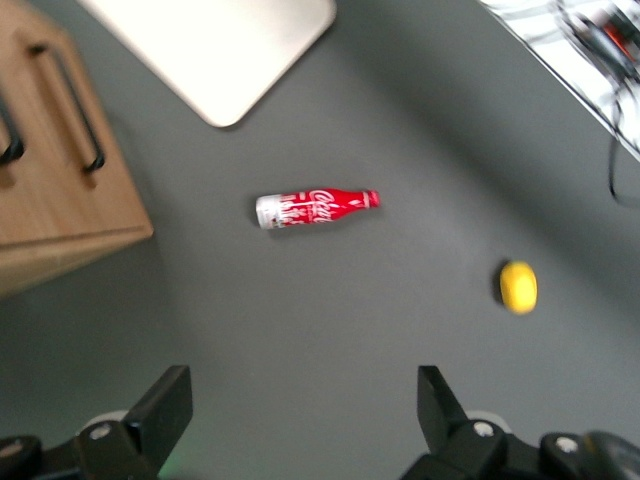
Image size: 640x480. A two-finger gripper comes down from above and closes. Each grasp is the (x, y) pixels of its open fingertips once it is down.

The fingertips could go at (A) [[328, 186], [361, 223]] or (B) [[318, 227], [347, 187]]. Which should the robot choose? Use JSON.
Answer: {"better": "B", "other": "off_balance"}

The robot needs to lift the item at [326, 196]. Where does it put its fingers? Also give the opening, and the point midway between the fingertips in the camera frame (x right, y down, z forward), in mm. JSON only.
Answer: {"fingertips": [[315, 184], [320, 227]], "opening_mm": 71, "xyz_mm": [-10, -57, 638]}

